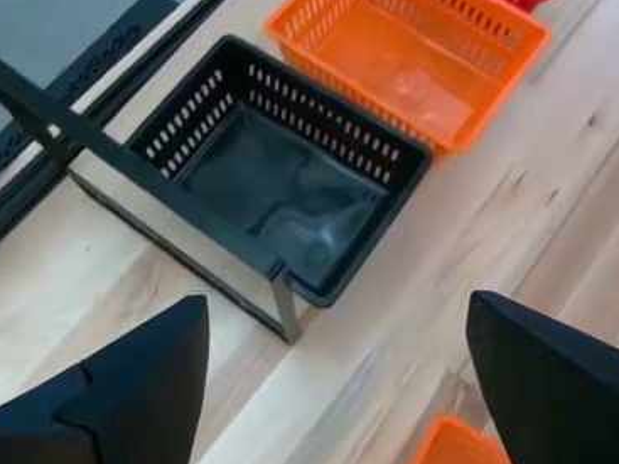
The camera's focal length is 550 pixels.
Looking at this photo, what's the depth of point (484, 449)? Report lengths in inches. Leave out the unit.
12.6
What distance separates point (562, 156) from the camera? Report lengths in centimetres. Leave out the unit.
43.5
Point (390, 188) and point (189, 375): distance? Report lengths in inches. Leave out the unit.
11.2
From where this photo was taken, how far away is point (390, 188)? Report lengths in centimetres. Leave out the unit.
36.1
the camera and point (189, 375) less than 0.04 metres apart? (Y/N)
N.
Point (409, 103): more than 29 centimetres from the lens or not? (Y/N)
Y.
